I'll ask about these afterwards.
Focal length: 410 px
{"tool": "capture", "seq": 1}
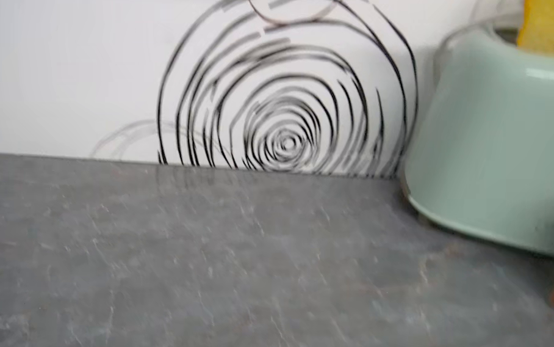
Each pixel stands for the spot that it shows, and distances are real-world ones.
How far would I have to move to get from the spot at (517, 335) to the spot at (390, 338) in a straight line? About 10.3cm.
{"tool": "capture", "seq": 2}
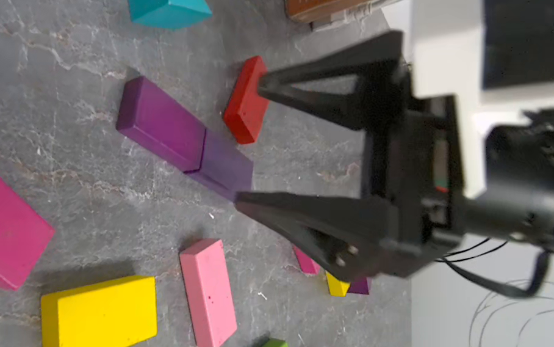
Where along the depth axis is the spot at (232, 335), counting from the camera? 29.5cm.
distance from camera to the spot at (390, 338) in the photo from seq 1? It's roughly 33.4cm from the lens.
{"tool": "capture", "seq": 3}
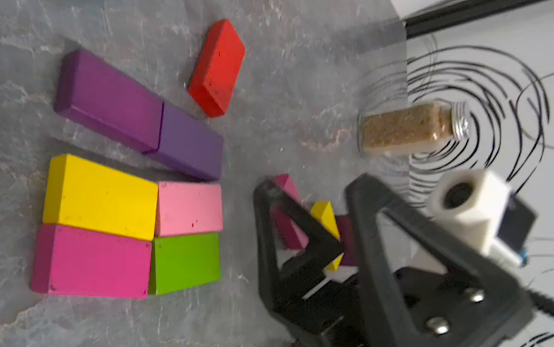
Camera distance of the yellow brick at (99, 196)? Roughly 18.1cm.
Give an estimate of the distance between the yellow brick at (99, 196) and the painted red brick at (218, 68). Around 13.3cm, point to point.
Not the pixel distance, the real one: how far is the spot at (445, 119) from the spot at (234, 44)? About 32.4cm, straight-line.
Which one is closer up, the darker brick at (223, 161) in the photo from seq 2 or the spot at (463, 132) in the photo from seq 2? The spot at (463, 132) in the photo from seq 2 is closer.
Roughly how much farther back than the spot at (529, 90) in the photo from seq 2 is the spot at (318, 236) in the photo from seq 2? Approximately 7.7cm.
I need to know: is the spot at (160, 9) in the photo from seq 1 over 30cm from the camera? yes
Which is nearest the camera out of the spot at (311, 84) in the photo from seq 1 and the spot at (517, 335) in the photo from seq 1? The spot at (517, 335) in the photo from seq 1 is closest.
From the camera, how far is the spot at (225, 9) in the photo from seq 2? I'd estimate 31.9cm.
